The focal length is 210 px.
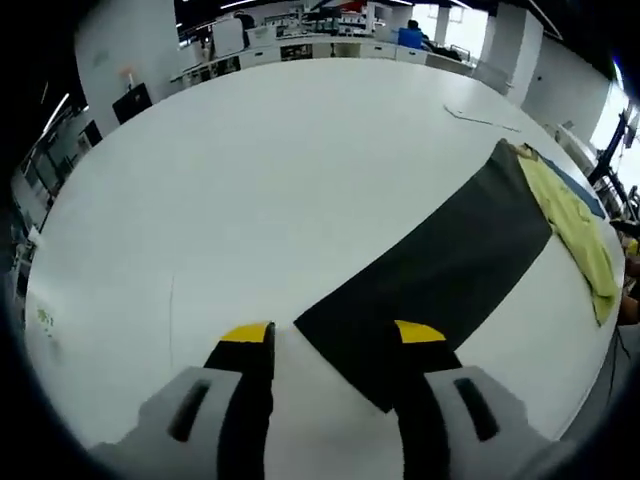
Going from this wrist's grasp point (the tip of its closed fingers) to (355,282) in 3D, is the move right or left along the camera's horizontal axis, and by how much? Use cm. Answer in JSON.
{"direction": "right", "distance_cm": 2.0}

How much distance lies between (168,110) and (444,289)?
2.592 feet

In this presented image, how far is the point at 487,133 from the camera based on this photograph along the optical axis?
29.6cm

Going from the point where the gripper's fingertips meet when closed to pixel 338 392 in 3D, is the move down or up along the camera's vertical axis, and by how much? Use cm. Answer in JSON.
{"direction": "down", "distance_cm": 4.6}

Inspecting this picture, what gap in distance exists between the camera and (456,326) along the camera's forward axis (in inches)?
4.81

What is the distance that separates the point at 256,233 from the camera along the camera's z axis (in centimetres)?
16.8

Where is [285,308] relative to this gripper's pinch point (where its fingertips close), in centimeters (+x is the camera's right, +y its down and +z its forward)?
(-2.8, -0.1, 1.1)

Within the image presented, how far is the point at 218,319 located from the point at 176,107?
667 millimetres

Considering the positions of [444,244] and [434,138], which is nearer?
[444,244]

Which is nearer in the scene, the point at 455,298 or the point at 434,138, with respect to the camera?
the point at 455,298

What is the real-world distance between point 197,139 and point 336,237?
29.5 centimetres

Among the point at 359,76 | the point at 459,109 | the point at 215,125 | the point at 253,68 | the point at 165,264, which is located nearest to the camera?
the point at 165,264

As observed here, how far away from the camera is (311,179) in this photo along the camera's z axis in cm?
20.3

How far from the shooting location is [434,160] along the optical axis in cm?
22.6

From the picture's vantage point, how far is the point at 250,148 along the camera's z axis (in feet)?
0.789

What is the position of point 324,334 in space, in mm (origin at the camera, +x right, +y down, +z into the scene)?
(-3, 64, 125)

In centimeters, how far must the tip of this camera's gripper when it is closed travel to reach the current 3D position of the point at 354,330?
2.2

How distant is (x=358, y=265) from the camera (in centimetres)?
15.2

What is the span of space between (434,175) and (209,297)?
24.9 centimetres

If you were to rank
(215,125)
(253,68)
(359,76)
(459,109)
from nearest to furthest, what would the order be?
(215,125)
(459,109)
(359,76)
(253,68)

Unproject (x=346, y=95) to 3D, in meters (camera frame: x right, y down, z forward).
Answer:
(0.032, -0.268, 0.341)

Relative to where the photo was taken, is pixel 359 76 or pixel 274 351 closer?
pixel 274 351

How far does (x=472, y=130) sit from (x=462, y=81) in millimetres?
634

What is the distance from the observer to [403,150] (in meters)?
0.234

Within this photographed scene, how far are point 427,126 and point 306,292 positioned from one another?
0.305 meters

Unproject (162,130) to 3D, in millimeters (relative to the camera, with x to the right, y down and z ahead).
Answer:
(-394, -245, 331)

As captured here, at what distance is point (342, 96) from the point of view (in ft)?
1.107
